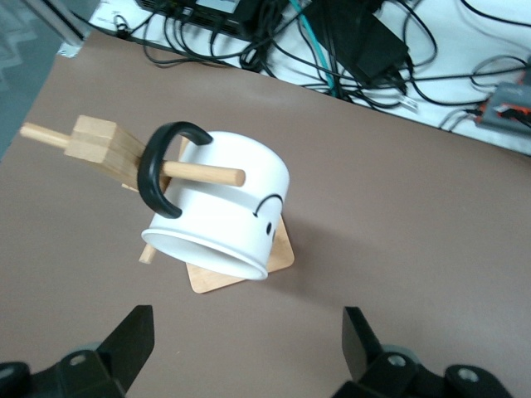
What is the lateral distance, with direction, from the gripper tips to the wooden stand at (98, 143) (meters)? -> left by 0.084 m
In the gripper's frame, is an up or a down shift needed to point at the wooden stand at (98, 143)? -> up
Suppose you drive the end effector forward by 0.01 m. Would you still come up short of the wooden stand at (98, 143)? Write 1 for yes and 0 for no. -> 1
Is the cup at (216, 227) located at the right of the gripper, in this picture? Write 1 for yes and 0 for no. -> 0
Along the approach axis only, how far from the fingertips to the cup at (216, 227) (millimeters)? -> about 37 mm
